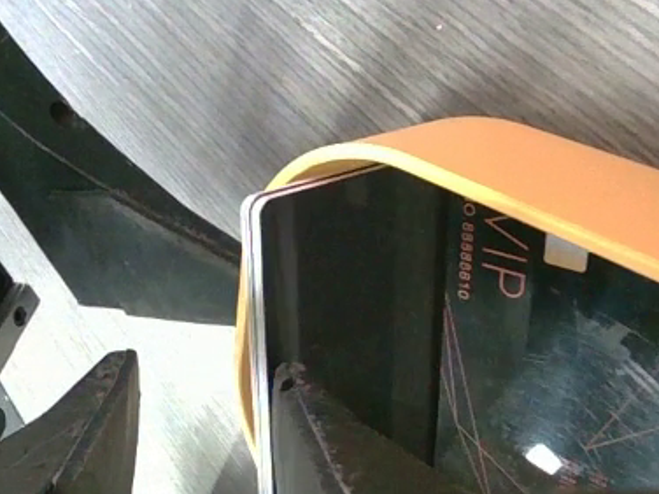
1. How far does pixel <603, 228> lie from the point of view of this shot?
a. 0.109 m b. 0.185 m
a.
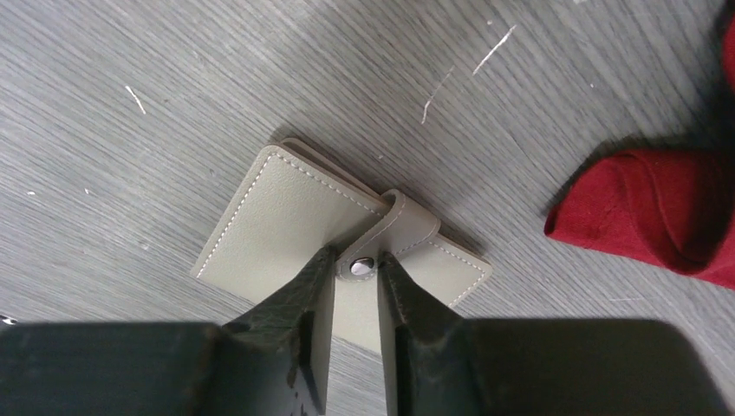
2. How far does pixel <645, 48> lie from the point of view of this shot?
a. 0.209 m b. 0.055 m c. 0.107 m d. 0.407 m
c.
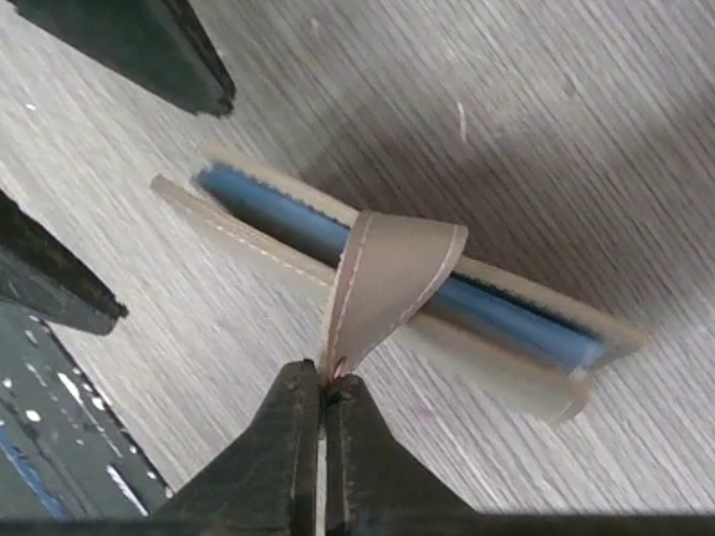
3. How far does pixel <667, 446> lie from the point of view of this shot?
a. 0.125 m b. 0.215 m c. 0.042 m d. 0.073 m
b.
